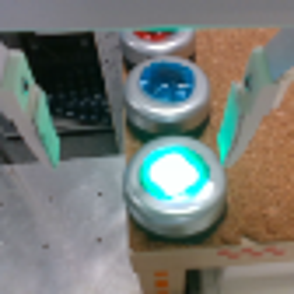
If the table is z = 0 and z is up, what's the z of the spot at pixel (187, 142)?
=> 3.5 cm
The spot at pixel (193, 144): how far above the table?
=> 3.5 cm
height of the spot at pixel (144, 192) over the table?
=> 3.5 cm
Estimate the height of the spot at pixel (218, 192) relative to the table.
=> 3.2 cm
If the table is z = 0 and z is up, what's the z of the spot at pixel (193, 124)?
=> 2.2 cm
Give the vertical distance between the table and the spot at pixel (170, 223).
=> 2.8 cm
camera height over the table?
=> 23.9 cm
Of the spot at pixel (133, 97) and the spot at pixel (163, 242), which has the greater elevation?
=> The spot at pixel (133, 97)
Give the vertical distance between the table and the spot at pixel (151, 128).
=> 2.3 cm
